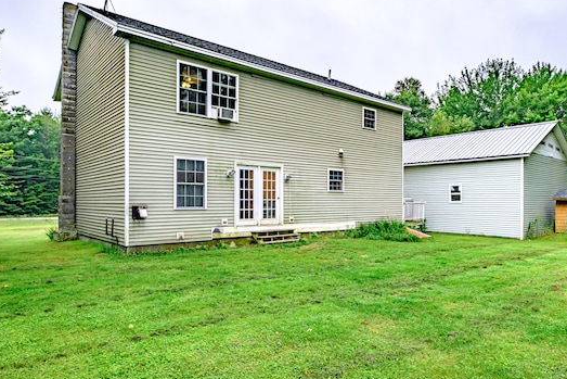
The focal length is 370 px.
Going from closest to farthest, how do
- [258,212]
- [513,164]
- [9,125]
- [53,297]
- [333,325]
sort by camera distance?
[333,325], [53,297], [258,212], [513,164], [9,125]

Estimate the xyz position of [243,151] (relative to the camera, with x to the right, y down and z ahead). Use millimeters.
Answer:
(-1113, -1075, 10542)

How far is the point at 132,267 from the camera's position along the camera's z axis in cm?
717

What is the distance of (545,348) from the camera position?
10.9ft

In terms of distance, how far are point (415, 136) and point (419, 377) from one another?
103 ft

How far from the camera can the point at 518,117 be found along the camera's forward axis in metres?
29.7

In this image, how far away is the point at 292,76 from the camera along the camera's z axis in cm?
1132

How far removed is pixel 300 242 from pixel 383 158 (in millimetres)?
5588

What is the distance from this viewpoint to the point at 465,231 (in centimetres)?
1537

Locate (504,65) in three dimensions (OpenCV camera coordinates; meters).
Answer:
(21.96, -12.27, 35.38)

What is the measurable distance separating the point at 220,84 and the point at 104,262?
17.4ft

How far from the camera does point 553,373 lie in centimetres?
284

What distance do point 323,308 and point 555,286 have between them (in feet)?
13.2

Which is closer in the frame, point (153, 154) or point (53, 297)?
point (53, 297)

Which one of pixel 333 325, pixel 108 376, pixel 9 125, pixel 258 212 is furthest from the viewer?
pixel 9 125

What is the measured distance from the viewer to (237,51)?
12.2 metres

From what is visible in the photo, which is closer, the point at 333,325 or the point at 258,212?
the point at 333,325

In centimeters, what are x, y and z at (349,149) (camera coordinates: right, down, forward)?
(239, -145, 1321)

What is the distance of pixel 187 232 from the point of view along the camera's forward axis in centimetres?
943

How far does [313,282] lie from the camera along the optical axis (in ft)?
19.7

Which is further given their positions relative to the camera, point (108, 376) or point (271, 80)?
point (271, 80)

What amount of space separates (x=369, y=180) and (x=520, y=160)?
19.5ft

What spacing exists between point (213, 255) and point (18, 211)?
99.4ft
